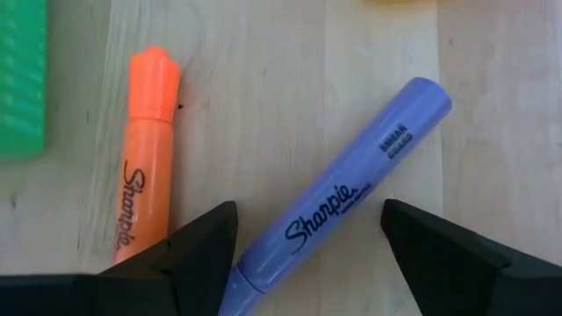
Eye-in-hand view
<question>Suppose the orange marker seen at (144, 150) leans over sideways onto the lavender marker seen at (352, 190). Which side of the orange marker seen at (144, 150) should be propped, right or left, camera's view?</question>
<answer>right</answer>
<question>Nudging the orange marker seen at (144, 150) sideways with fingers on its right side in the camera's view: toward the gripper or away from the gripper?</question>
<answer>away from the gripper</answer>
